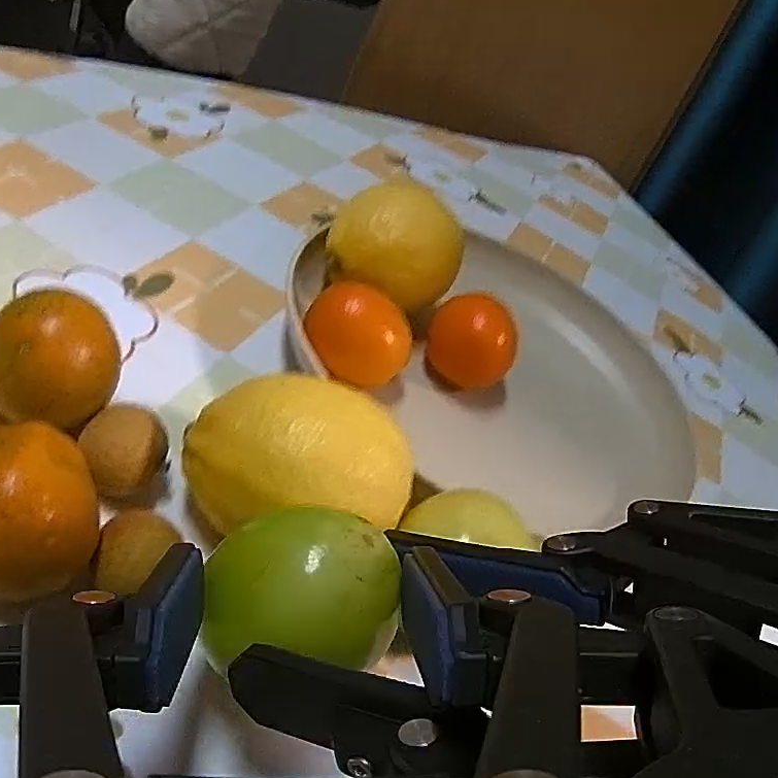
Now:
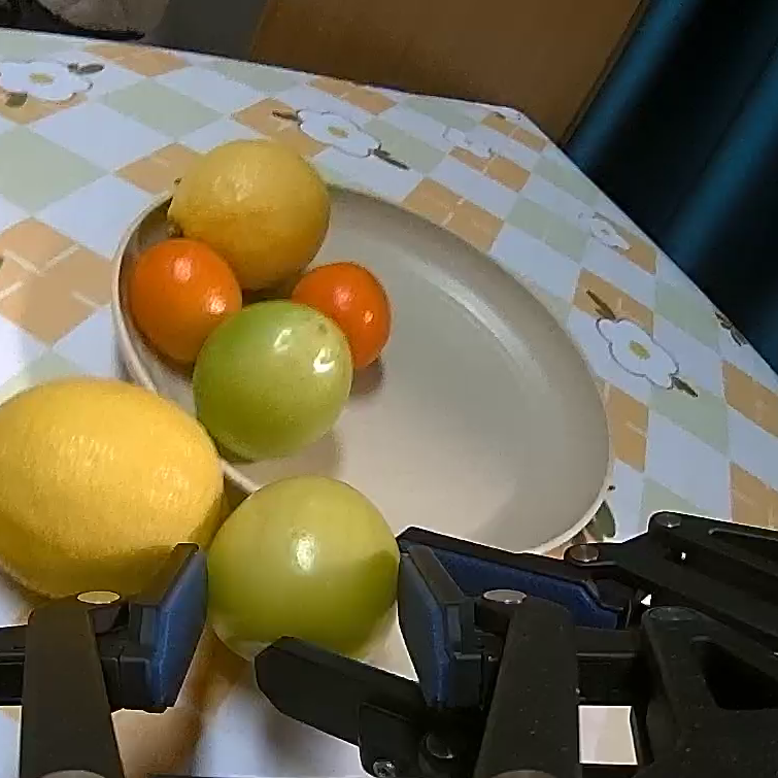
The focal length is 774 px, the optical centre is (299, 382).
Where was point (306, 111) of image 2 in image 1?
[412, 157]
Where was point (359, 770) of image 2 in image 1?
hidden
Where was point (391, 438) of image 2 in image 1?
[512, 447]
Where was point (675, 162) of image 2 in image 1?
[737, 210]
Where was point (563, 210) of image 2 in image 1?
[639, 254]
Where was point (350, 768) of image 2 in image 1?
hidden
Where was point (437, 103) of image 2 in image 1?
[522, 152]
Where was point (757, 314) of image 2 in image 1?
out of view
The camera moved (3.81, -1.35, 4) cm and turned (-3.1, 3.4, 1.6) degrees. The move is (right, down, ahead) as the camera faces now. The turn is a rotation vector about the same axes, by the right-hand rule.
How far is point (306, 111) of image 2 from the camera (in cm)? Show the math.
Same point in image 1: (412, 157)
Lens distortion: too large to triangulate
Estimated depth ≈ 46.4 cm
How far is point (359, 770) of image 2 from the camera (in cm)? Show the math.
Same point in image 1: hidden, so can't triangulate
Estimated depth ≈ 18.0 cm
